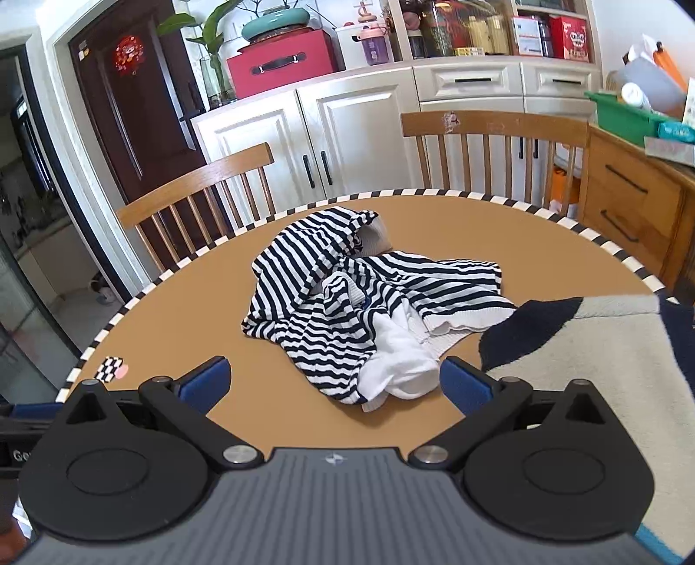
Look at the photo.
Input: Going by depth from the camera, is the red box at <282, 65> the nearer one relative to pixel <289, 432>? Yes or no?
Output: no
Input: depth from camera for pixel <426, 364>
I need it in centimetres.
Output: 25.0 cm
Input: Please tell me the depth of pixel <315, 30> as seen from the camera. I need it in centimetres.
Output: 92.1 cm
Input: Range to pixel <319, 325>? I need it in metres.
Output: 0.349 m
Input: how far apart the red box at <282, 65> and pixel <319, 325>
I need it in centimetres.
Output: 107.6 cm
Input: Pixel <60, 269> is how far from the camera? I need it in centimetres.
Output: 219.1 cm
